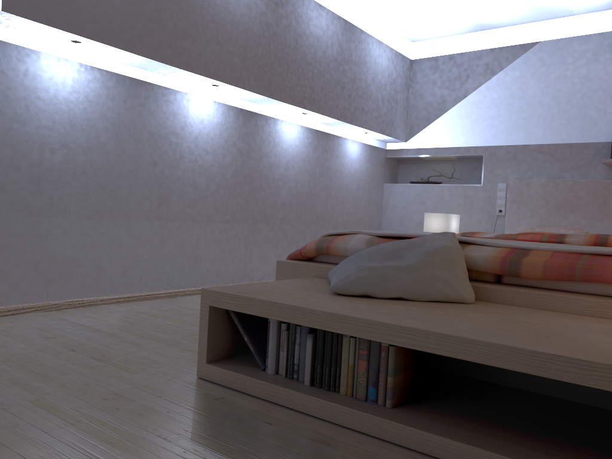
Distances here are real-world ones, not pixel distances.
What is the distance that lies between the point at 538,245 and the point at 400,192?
3.39 metres

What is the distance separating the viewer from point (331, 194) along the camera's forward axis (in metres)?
4.76

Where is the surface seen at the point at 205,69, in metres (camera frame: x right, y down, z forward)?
(-0.61, -0.97, 3.21)

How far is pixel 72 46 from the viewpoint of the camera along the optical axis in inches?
108

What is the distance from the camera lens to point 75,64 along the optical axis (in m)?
2.78

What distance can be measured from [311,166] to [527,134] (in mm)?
1942

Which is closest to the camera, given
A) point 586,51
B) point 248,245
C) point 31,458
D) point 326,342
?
point 31,458

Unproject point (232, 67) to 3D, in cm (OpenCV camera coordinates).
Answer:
(-47, -104, 339)

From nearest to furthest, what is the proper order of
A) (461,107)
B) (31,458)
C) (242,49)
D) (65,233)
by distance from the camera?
(31,458)
(65,233)
(242,49)
(461,107)

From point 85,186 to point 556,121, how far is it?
12.4 feet

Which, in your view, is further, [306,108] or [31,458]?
[306,108]

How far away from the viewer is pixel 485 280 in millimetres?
1989

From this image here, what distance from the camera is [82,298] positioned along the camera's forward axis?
2898mm

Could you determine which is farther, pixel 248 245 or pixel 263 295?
pixel 248 245

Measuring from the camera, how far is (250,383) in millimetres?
1649

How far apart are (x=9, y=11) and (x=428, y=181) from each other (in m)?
3.94

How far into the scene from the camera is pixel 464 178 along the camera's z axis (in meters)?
5.31

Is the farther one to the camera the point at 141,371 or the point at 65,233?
the point at 65,233

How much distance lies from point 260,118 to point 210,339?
247 centimetres

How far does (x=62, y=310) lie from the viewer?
278 centimetres

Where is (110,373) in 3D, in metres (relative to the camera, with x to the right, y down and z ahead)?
(-0.66, 0.49, 1.79)

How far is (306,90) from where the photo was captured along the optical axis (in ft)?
13.2

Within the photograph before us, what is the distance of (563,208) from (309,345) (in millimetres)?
3552
